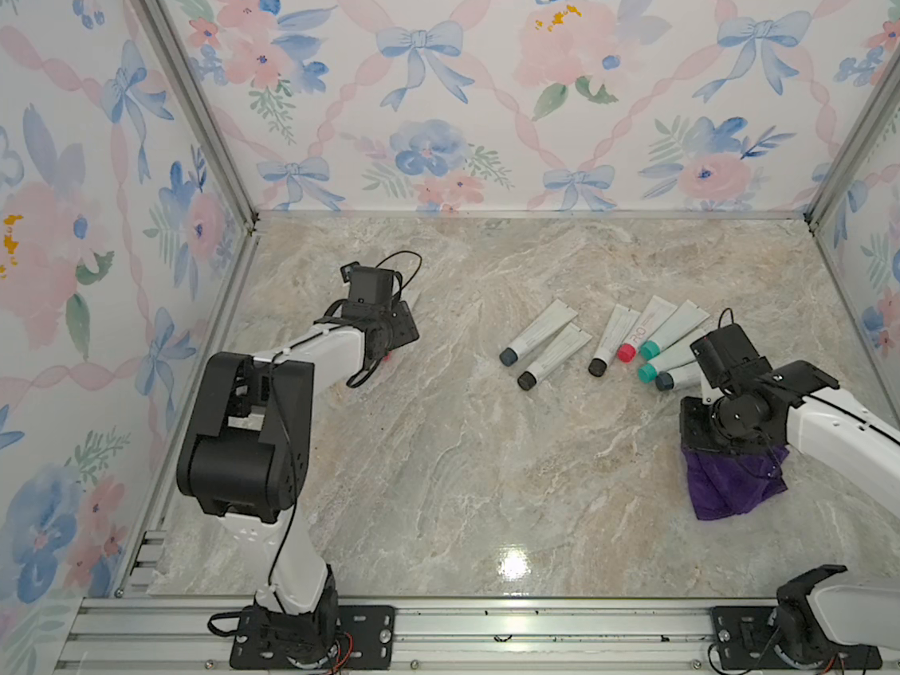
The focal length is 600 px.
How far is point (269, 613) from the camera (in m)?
0.646
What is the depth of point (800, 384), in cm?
60.3
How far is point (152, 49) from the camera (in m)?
0.937
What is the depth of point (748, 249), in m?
1.181
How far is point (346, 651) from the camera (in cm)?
73.6
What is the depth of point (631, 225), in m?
1.220
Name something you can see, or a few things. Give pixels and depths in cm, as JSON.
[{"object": "white tube", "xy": [560, 315], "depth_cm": 107.5}, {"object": "white toothpaste tube", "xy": [688, 314], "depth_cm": 107.1}, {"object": "white tube black cap", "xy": [599, 364], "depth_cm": 98.7}, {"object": "white tube dark cap", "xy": [573, 339], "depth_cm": 103.5}]
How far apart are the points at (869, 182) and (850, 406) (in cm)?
71.2
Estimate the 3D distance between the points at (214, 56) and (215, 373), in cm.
68.7
